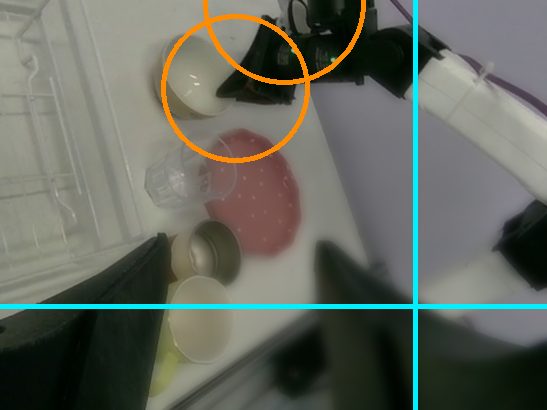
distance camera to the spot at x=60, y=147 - 48.8 cm
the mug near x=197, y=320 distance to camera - 47.4 cm
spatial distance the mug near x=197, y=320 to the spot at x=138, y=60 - 35.2 cm
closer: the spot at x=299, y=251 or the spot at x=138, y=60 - The spot at x=138, y=60
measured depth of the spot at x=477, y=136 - 46.6 cm
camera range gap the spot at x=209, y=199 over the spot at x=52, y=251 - 15.0 cm
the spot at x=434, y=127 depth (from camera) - 82.5 cm
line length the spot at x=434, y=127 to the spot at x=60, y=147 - 62.8 cm
